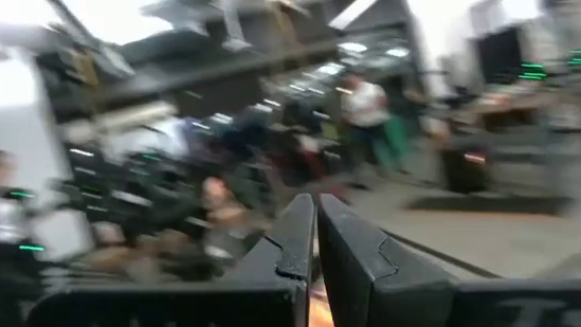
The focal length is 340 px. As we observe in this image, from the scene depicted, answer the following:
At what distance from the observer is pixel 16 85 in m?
2.68

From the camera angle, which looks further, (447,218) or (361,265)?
(447,218)

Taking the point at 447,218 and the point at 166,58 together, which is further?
the point at 166,58

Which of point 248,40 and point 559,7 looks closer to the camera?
point 559,7

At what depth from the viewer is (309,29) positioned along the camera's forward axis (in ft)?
12.97

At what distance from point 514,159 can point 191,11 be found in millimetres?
3501

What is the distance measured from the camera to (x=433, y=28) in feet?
12.73

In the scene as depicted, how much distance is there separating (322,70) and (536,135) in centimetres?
214.9

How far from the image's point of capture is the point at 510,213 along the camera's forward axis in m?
2.54

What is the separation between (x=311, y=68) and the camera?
3.93m

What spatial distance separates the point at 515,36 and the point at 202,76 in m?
2.99

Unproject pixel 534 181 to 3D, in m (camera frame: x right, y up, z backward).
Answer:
(2.086, -0.153, -2.964)

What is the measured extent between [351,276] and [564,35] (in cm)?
379.5

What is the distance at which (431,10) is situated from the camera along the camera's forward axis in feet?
12.73

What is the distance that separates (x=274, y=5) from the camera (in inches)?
152.41

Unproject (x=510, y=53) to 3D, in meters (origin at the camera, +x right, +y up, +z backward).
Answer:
(1.902, 0.952, -2.970)

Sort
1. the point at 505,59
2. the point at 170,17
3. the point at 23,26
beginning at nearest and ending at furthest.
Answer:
the point at 23,26
the point at 505,59
the point at 170,17

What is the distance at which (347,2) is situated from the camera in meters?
4.02

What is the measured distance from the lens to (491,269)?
197.9cm

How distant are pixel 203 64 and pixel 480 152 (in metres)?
2.92

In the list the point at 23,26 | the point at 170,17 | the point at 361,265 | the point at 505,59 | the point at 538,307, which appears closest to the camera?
the point at 538,307

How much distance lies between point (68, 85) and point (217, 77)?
1408 mm

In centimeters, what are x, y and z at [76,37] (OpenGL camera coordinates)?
(-186.8, 110.0, -295.7)
